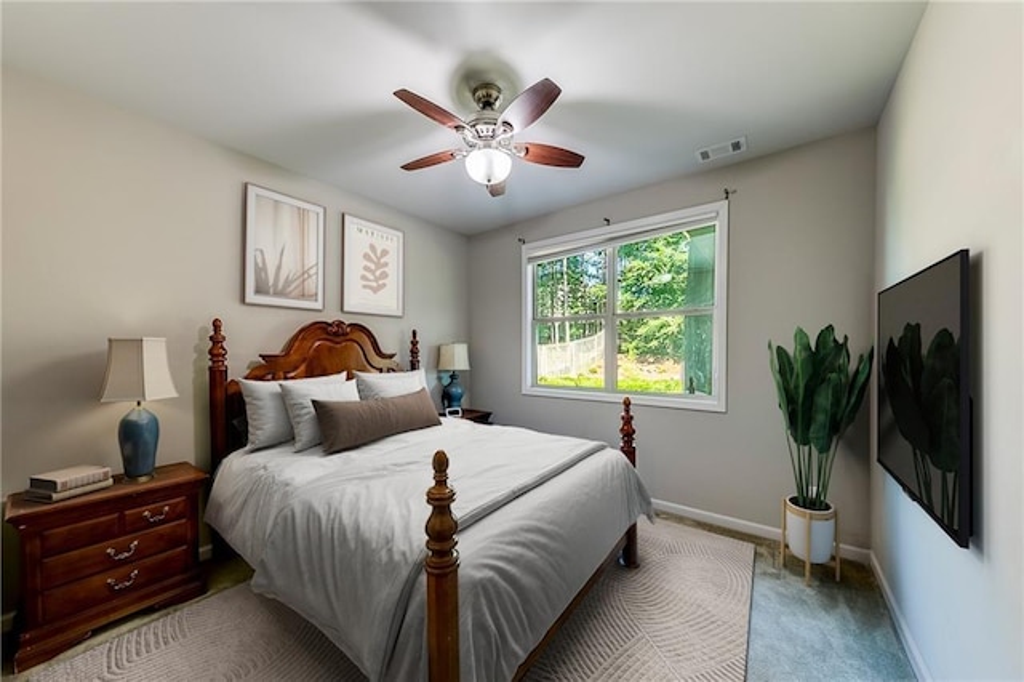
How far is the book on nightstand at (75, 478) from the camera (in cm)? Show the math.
Endpoints: (29, 487), (110, 469)
Physical size ≈ 38.3 cm
Size in pixels = sqrt((110 - 29)^2 + (487 - 469)^2) = 83 px
Focal length ≈ 380 px
Distance from the camera = focal length * physical size / size in pixels = 380 * 38.3 / 83 = 175.3 cm
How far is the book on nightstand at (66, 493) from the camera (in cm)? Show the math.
Endpoints: (28, 497), (111, 486)
Physical size ≈ 37.1 cm
Size in pixels = sqrt((111 - 28)^2 + (497 - 486)^2) = 84 px
Distance from the camera = focal length * physical size / size in pixels = 380 * 37.1 / 84 = 167.8 cm
